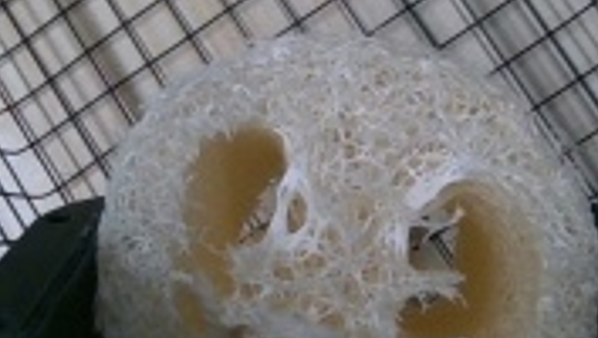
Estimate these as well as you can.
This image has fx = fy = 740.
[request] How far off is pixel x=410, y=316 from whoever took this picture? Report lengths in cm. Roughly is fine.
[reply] 8 cm
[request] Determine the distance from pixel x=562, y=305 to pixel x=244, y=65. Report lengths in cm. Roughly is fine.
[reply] 4 cm
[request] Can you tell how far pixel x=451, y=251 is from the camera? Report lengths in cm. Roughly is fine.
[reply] 9 cm
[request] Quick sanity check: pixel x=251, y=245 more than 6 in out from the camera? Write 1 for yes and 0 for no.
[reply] 0
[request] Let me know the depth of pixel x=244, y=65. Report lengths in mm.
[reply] 85 mm
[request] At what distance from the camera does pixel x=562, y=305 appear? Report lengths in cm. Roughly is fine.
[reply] 8 cm
